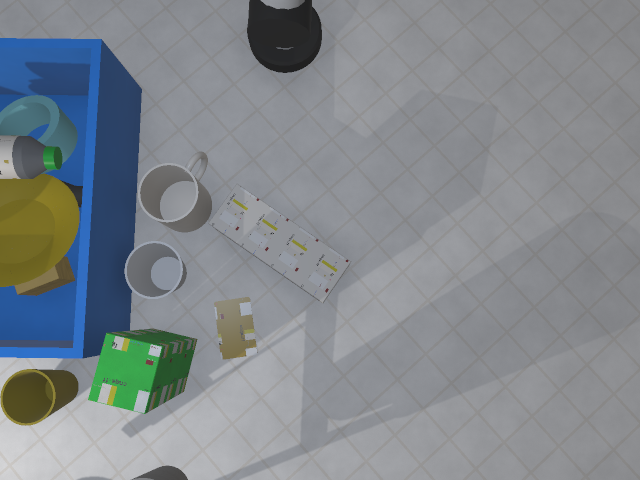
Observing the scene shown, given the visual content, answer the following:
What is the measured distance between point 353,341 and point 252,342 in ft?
0.489

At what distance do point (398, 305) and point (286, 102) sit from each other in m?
0.356

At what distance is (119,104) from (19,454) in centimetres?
52.3

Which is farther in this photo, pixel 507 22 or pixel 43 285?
pixel 507 22

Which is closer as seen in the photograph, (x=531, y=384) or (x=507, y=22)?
(x=531, y=384)

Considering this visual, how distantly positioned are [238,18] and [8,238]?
0.475m

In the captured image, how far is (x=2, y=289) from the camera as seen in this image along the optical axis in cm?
88.4

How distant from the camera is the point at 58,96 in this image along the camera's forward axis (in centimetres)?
92.0

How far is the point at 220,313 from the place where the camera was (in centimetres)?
88.0

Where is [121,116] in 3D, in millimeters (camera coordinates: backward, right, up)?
(-832, -278, 173)

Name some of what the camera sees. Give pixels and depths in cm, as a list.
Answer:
- box [279,243]: 82.1 cm
- card [235,328]: 87.7 cm

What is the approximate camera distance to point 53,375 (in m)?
0.794

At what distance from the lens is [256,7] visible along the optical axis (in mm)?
785

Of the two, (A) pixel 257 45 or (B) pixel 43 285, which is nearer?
(B) pixel 43 285

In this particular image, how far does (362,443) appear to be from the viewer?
33.76 inches

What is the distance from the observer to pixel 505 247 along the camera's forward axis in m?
0.891

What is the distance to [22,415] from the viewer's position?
30.95 inches

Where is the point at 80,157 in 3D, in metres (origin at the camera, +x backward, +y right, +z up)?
(-0.908, -0.367, 0.126)
